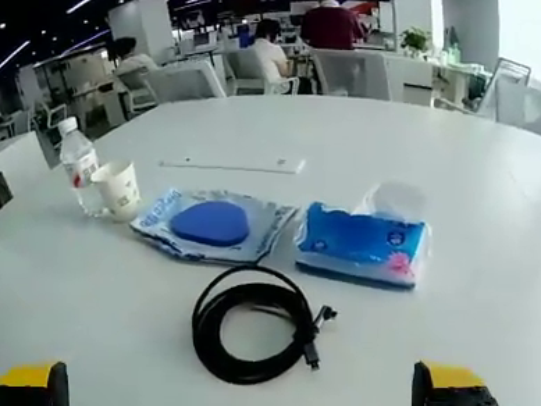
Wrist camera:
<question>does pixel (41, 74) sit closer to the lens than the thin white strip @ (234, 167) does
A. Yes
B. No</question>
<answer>B.</answer>
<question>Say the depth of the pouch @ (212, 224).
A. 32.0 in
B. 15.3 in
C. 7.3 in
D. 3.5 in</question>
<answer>B.</answer>
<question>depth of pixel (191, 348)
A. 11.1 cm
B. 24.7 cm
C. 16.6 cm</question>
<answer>B.</answer>
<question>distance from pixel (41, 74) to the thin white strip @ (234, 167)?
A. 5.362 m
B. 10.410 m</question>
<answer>A.</answer>
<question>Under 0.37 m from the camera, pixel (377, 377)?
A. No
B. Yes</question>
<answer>B.</answer>
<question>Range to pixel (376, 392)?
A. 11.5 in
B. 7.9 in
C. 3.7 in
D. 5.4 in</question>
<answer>B.</answer>
